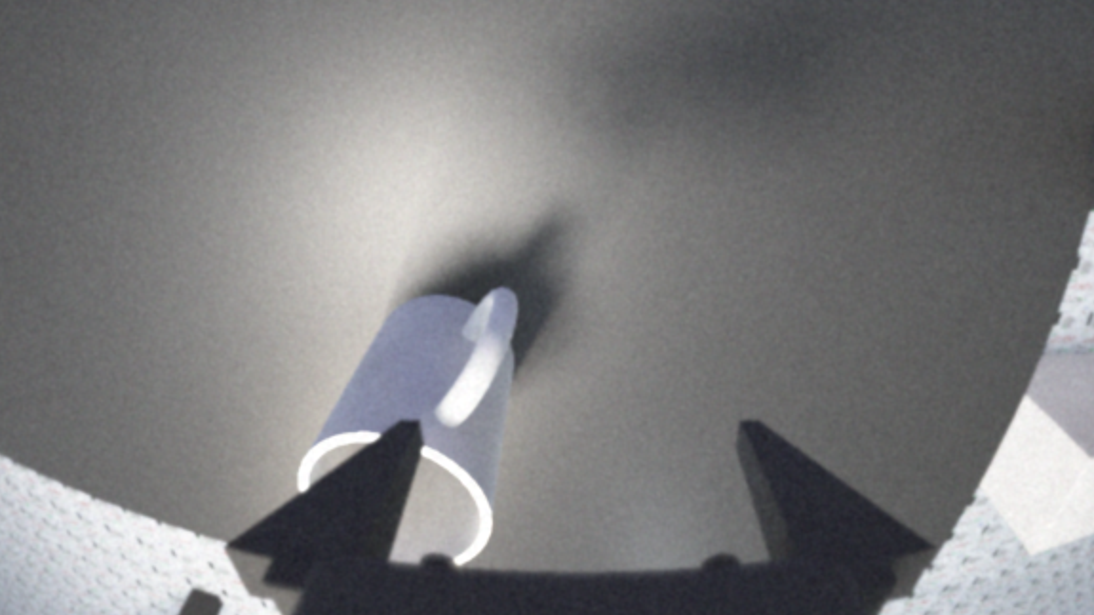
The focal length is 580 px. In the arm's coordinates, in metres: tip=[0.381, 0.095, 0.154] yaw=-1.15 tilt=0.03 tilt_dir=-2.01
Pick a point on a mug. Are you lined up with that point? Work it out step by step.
Mug: pixel (415, 391)
Going straight down, the gripper lands at: (573, 214)
Gap right in the picture ≈ -0.056 m
Gap up in the picture ≈ -0.040 m
Picture right, in the arm's axes = (cos(yaw), sin(yaw)) = (cos(-1.15), sin(-1.15)) = (0.408, -0.913)
Picture up, in the arm's axes = (-sin(yaw), cos(yaw)) = (0.913, 0.408)
Move = gap right × picture right + gap up × picture up = -0.056 × (0.408, -0.913) + (-0.040) × (0.913, 0.408) = (-0.059, 0.035) m
Goal = tip + move = (0.381, 0.095) + (-0.059, 0.035) = (0.322, 0.130) m
Length of the move = √((-0.059)² + 0.035²) = 0.069 m
Lined up (within 0.02 m)? 0.069 ≥ 0.02, so no
